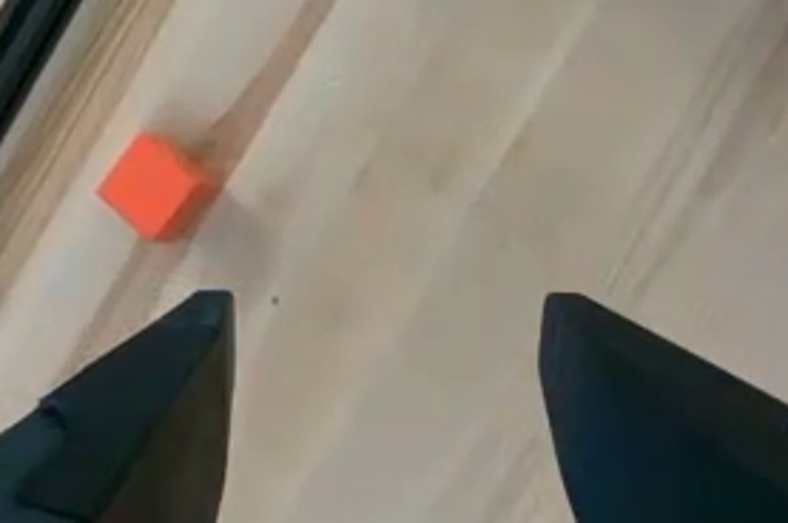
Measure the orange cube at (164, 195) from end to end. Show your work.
Real span ≈ 3.7 cm
Edges: (121, 159), (195, 221)
Span in pixels = √((195 − 121)² + (221 − 159)²) = 97 px
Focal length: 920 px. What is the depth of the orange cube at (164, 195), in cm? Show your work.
Depth = focal length × real span ÷ span in pixels = 920 × 3.7 ÷ 97 = 35.1 cm
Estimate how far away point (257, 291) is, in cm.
36.7
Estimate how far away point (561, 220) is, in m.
0.345
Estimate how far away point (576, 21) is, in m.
0.348
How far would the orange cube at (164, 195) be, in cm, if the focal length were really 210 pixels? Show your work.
Depth = focal length × real span ÷ span in pixels = 210 × 3.7 ÷ 97 = 8.0 cm
